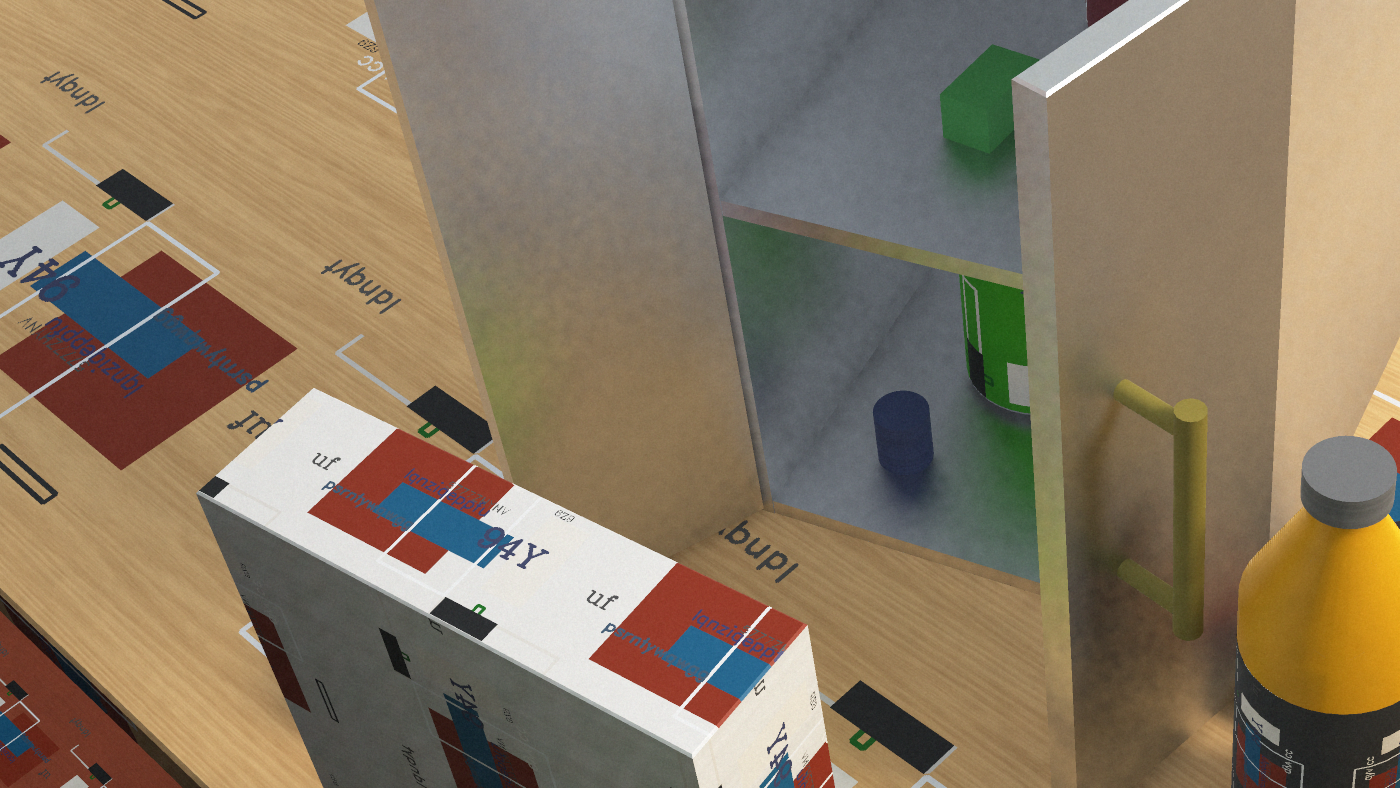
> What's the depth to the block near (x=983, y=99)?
0.910 m from the camera.
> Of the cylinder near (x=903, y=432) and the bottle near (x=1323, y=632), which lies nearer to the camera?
The bottle is nearer.
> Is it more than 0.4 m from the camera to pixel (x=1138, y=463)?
yes
